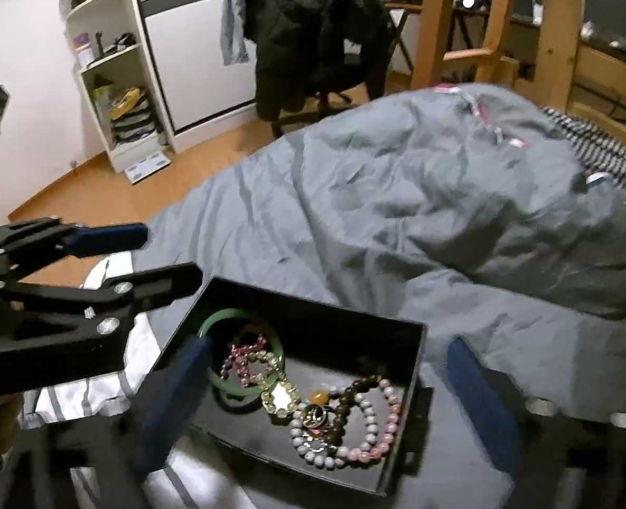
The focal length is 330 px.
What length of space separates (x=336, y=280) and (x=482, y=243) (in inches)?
5.39

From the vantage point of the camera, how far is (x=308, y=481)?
0.631 feet

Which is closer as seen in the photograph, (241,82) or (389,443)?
(389,443)

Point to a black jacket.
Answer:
[308, 24]

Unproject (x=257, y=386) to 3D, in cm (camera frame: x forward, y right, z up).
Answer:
(24.0, -4.5, -10.3)

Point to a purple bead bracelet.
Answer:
[244,357]

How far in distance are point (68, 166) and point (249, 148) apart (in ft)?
4.83

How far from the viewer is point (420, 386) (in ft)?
0.76

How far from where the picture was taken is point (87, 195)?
1641 mm

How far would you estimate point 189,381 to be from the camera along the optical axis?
0.10 meters

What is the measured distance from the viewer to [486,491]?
0.16 metres

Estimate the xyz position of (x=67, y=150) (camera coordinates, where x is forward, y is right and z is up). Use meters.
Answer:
(1.775, -1.781, 0.740)

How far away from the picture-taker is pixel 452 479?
173 mm

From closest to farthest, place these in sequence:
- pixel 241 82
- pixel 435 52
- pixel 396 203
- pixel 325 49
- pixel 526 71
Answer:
1. pixel 396 203
2. pixel 435 52
3. pixel 325 49
4. pixel 526 71
5. pixel 241 82

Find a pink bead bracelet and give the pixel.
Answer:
(371, 447)

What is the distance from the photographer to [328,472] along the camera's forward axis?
0.650 ft

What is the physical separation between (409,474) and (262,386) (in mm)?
131

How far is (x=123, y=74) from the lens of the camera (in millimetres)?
1529

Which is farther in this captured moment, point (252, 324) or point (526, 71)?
point (526, 71)

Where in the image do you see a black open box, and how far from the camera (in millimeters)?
[398, 325], 211 millimeters

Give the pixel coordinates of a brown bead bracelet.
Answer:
(355,392)

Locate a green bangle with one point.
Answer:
[225,388]

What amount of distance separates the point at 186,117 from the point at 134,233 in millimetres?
1868
